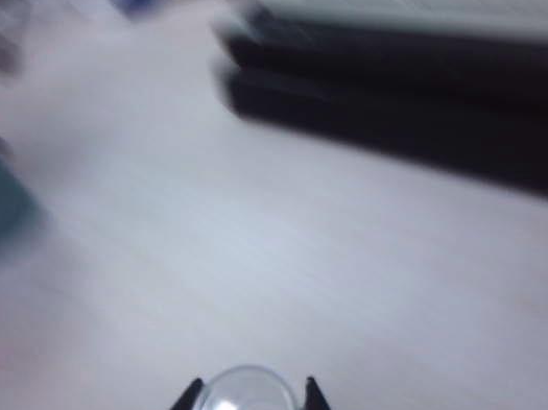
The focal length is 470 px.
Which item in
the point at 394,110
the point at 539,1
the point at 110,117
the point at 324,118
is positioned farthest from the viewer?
the point at 110,117

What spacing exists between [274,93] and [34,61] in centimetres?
27.6

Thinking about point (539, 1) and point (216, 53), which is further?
point (216, 53)

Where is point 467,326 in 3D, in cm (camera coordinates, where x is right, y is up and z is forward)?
(6.3, -4.0, 15.3)

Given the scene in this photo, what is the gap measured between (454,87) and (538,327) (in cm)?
9.9

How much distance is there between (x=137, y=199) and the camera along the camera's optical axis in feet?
0.817

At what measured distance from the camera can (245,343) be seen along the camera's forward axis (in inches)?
6.76

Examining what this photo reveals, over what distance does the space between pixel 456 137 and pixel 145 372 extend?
6.02 inches

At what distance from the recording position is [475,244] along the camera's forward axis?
0.174 metres

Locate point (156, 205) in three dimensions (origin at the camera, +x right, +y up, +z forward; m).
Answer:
(-0.059, 0.000, 0.242)

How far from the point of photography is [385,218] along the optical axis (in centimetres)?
19.5

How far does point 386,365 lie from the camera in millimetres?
151

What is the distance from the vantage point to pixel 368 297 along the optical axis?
17.1cm

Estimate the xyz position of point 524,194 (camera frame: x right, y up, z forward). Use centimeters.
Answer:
(10.0, 0.4, 18.4)

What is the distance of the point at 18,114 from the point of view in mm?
359

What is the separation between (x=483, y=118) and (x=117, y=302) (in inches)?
6.56

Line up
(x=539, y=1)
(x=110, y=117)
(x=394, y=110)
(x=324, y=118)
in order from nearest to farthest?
(x=539, y=1), (x=394, y=110), (x=324, y=118), (x=110, y=117)

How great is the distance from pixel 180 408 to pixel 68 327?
13.5 centimetres

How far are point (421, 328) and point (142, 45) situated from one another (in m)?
0.331

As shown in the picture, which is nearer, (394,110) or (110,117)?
(394,110)

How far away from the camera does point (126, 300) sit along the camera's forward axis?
202 millimetres

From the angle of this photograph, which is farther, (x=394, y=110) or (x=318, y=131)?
(x=318, y=131)

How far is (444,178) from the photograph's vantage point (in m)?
0.201
